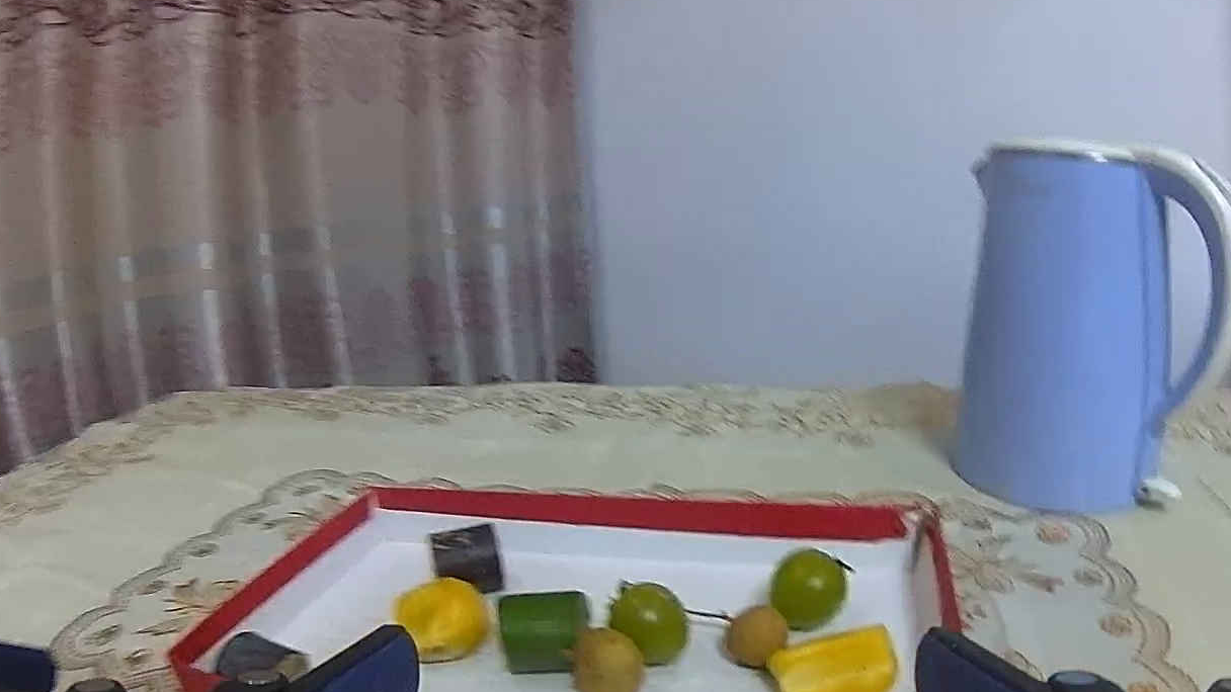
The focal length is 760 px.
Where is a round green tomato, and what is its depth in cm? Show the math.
Position in the image: (647, 612)
Opposite edges: (621, 589), (681, 651)
Span in the image = sqrt((681 - 621)^2 + (651 - 589)^2) = 86 px
Real span ≈ 3.6 cm
Depth = focal length * real span / span in the image = 760 * 3.6 / 86 = 31.8 cm
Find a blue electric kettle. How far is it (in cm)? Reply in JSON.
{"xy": [1069, 398], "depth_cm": 41.9}
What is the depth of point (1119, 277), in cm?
38.8
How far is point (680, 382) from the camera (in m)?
1.448
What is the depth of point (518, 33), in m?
1.260
